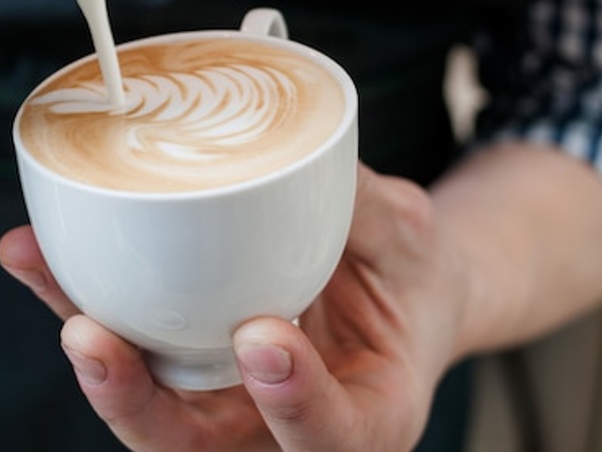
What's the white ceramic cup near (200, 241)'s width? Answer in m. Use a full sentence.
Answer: The white ceramic cup near (200, 241) measures 0.094 m across.
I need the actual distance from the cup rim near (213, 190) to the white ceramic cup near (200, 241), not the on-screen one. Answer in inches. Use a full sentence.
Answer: The cup rim near (213, 190) and the white ceramic cup near (200, 241) sit about 0.6 in from each other.
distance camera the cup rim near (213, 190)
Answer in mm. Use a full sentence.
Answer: Along the camera's viewing axis, the cup rim near (213, 190) is 415 mm out.
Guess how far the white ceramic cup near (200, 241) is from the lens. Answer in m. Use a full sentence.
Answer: The range from the camera to the white ceramic cup near (200, 241) is 0.420 m.
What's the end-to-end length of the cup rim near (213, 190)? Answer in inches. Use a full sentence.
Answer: The longest side of the cup rim near (213, 190) is approximately 3.8 in.
